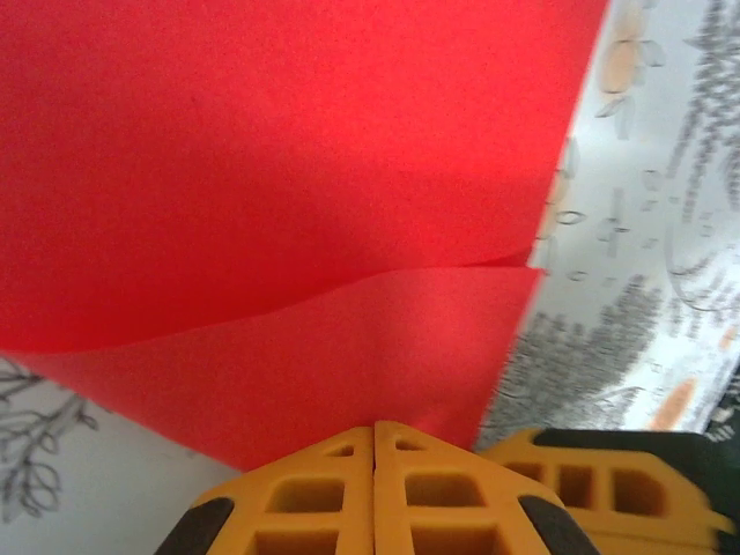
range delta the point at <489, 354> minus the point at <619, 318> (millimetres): -47
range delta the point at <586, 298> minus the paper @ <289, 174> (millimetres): 67
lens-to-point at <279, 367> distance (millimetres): 73
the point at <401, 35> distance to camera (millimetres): 66
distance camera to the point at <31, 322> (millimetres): 52
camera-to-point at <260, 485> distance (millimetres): 67
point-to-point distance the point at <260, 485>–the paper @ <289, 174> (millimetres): 46
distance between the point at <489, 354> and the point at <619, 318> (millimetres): 73
